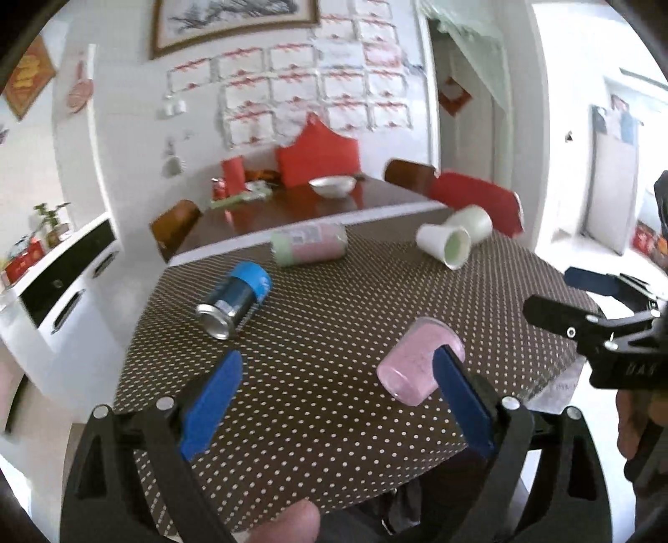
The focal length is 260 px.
| the pink cup at (x=420, y=361) camera range | 21.4 cm |
| camera-nearest of the surface at (x=343, y=178) and the surface at (x=344, y=82) | the surface at (x=343, y=178) |
| the surface at (x=176, y=149)-the surface at (x=550, y=255) closer to camera | the surface at (x=176, y=149) |
| deeper of the surface at (x=235, y=199) and the surface at (x=439, y=74) | the surface at (x=439, y=74) |
| measured depth of the surface at (x=388, y=73) | 119.7 cm |
| Euclidean distance the pink cup at (x=420, y=361) to the surface at (x=176, y=149) | 153.0 cm |
